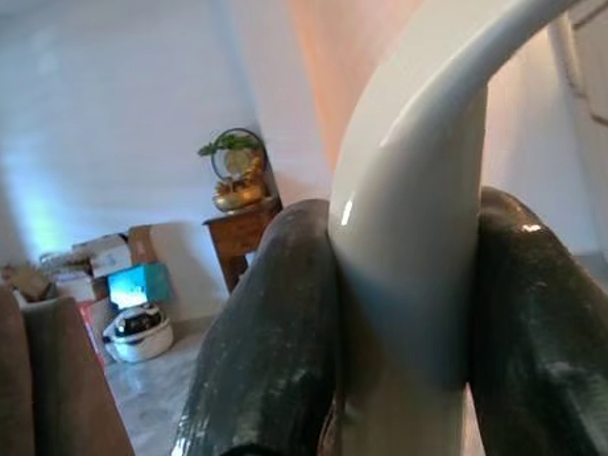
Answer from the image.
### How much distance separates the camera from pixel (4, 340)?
around 966 mm

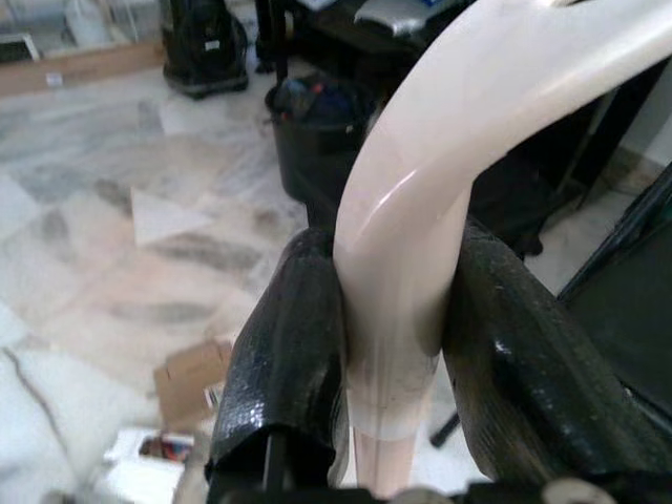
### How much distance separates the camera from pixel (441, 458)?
around 740 mm

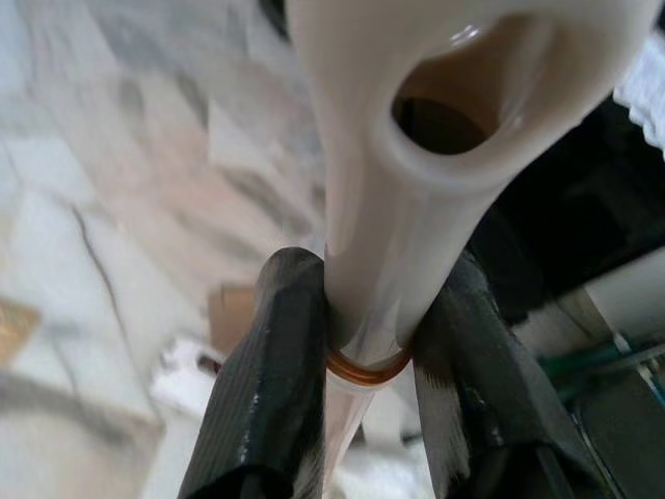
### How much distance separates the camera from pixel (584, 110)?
around 76 mm

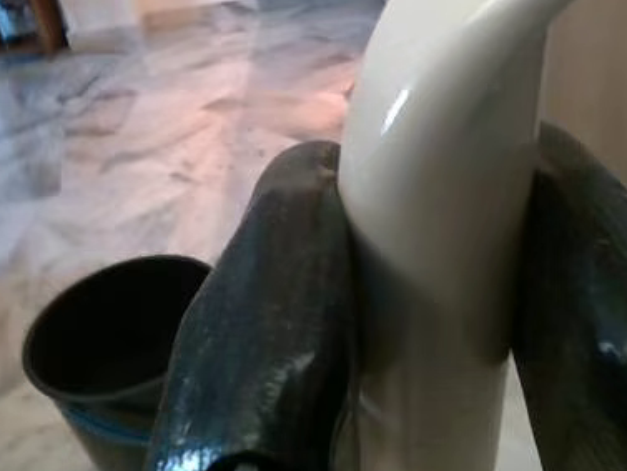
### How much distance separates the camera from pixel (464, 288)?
around 73 mm

